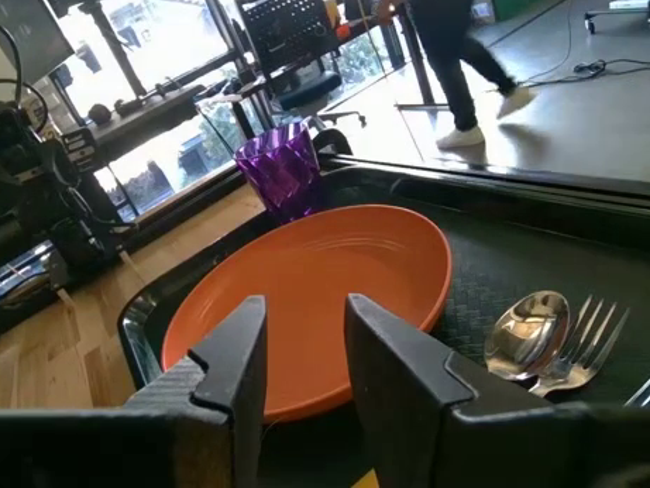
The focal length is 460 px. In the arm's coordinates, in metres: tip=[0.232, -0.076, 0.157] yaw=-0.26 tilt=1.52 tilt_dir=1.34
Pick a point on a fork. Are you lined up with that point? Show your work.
Fork: pixel (573, 368)
Going straight down, the gripper lands: below the image
Gap right in the image ≈ 0.103 m
Gap up in the image ≈ 0.110 m
Image right, in the arm's axes = (cos(yaw), sin(yaw)) = (cos(-0.26), sin(-0.26)) = (0.966, -0.257)
Image up, in the arm's axes = (-sin(yaw), cos(yaw)) = (0.257, 0.966)
Move = gap right * image right + gap up * image up = 0.103 * (0.966, -0.257) + 0.110 * (0.257, 0.966) = (0.128, 0.080) m
Goal = tip + move = (0.232, -0.076) + (0.128, 0.080) = (0.360, 0.004) m
Distance to move = sqrt(0.128^2 + 0.080^2) = 0.151 m
Lined up (within 0.02 m)? 0.151 >= 0.02, so no
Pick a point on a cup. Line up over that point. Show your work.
Cup: pixel (275, 158)
Going straight down, the gripper lands: below the image
Gap right in the image ≈ -0.029 m
Gap up in the image ≈ 0.396 m
Image right, in the arm's axes = (cos(yaw), sin(yaw)) = (cos(-0.26), sin(-0.26)) = (0.966, -0.257)
Image up, in the arm's axes = (-sin(yaw), cos(yaw)) = (0.257, 0.966)
Move = gap right * image right + gap up * image up = -0.029 * (0.966, -0.257) + 0.396 * (0.257, 0.966) = (0.074, 0.390) m
Goal = tip + move = (0.232, -0.076) + (0.074, 0.390) = (0.306, 0.314) m
Distance to move = sqrt(0.074^2 + 0.390^2) = 0.397 m
Lined up before moving (within 0.02 m)? 0.397 >= 0.02, so no
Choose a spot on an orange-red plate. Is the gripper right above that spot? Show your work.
Orange-red plate: pixel (368, 250)
Going straight down, the gripper lands: below the image
Gap right in the image ≈ 0.026 m
Gap up in the image ≈ 0.295 m
Image right, in the arm's axes = (cos(yaw), sin(yaw)) = (cos(-0.26), sin(-0.26)) = (0.966, -0.257)
Image up, in the arm's axes = (-sin(yaw), cos(yaw)) = (0.257, 0.966)
Move = gap right * image right + gap up * image up = 0.026 * (0.966, -0.257) + 0.295 * (0.257, 0.966) = (0.101, 0.278) m
Goal = tip + move = (0.232, -0.076) + (0.101, 0.278) = (0.333, 0.202) m
Distance to move = sqrt(0.101^2 + 0.278^2) = 0.296 m
Lined up (within 0.02 m)? 0.296 >= 0.02, so no
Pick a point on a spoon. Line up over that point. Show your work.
Spoon: pixel (526, 339)
Going straight down, the gripper lands: below the image
Gap right in the image ≈ 0.088 m
Gap up in the image ≈ 0.126 m
Image right, in the arm's axes = (cos(yaw), sin(yaw)) = (cos(-0.26), sin(-0.26)) = (0.966, -0.257)
Image up, in the arm's axes = (-sin(yaw), cos(yaw)) = (0.257, 0.966)
Move = gap right * image right + gap up * image up = 0.088 * (0.966, -0.257) + 0.126 * (0.257, 0.966) = (0.117, 0.099) m
Goal = tip + move = (0.232, -0.076) + (0.117, 0.099) = (0.349, 0.023) m
Distance to move = sqrt(0.117^2 + 0.099^2) = 0.153 m
Lined up before moving (within 0.02 m)? 0.153 >= 0.02, so no
